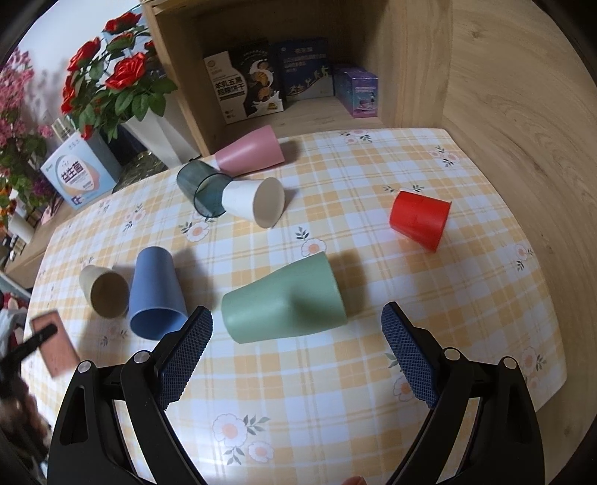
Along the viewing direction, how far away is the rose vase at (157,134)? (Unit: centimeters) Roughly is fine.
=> 38 centimeters
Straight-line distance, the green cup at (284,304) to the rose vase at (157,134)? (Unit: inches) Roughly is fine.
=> 18 inches
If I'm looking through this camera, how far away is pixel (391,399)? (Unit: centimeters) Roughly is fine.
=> 17 centimeters
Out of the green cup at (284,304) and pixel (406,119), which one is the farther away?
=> pixel (406,119)
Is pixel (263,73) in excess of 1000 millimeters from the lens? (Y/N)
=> N
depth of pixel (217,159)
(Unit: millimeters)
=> 345 millimeters
